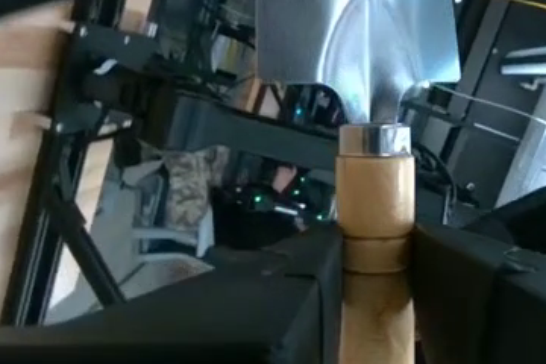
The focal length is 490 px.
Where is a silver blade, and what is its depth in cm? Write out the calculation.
Location: (357, 26)
Opposite edges: (256, 27), (450, 4)
Apparent span = √((450 - 256)² + (27 - 4)²) = 195 px
Real span ≈ 4.3 cm
Distance = focal length × real span / apparent span = 490 × 4.3 / 195 = 10.8 cm
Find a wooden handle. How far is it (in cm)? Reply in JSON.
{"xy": [373, 179], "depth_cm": 9.8}
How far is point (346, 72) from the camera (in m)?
0.102
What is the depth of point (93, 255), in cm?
58.9
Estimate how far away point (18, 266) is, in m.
0.579
